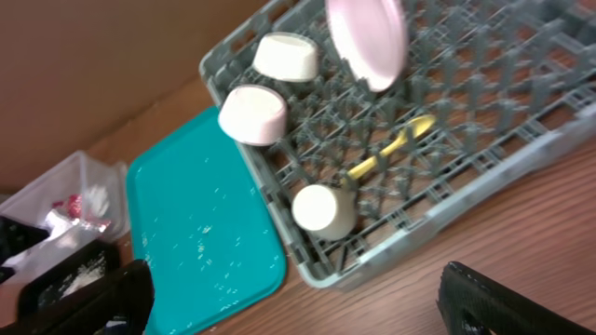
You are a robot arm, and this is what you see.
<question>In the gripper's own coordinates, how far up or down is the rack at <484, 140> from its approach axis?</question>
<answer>Down: 7.4 cm.</answer>
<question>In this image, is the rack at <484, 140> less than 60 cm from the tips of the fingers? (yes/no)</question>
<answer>Yes.</answer>
